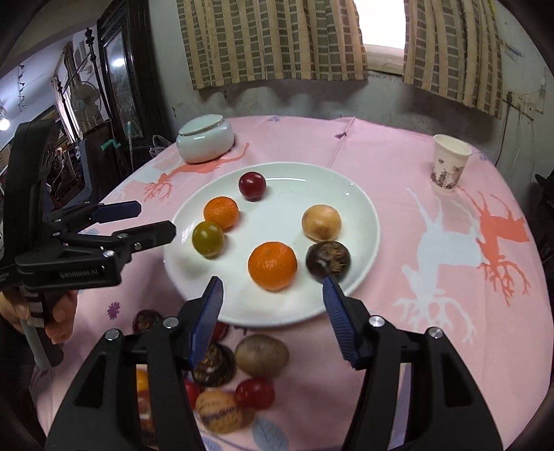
In this image, the depth of the white plate at (297, 187) is roughly 0.316 m.
In this image, the depth of the paper cup at (450, 157) is roughly 0.227 m.
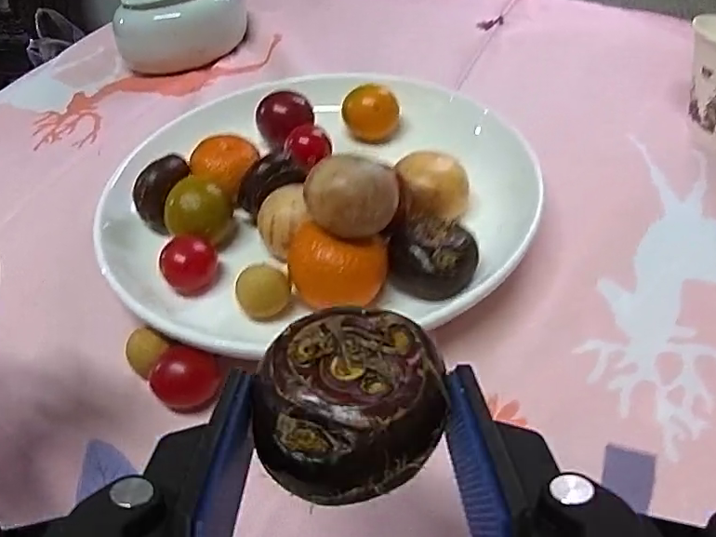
In this image, the depth of the red tomato at (188, 258) is roughly 0.281 m.
In this image, the depth of the small yellow fruit at (141, 351) is roughly 0.252 m.
